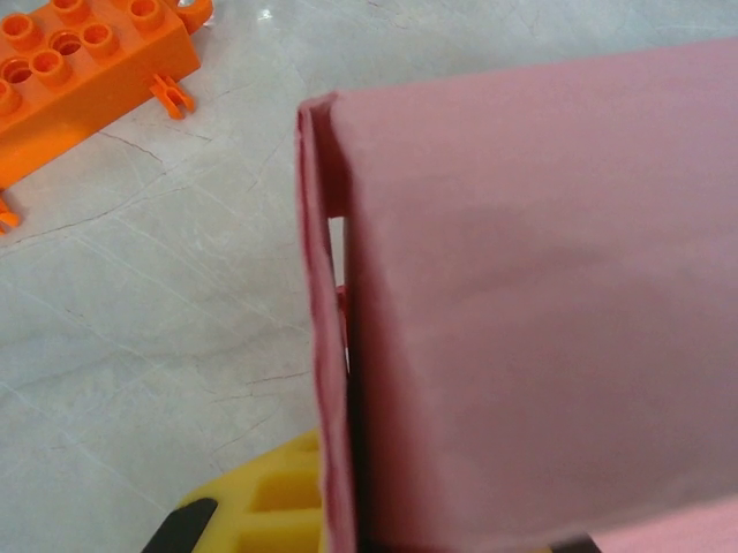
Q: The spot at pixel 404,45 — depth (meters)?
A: 0.164
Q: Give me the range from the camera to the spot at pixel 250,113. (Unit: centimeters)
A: 15.3
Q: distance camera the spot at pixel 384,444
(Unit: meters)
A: 0.080
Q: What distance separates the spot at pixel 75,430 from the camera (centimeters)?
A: 12.3
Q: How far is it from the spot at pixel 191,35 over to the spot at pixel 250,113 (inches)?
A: 1.6
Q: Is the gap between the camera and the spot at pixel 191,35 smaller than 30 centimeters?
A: yes
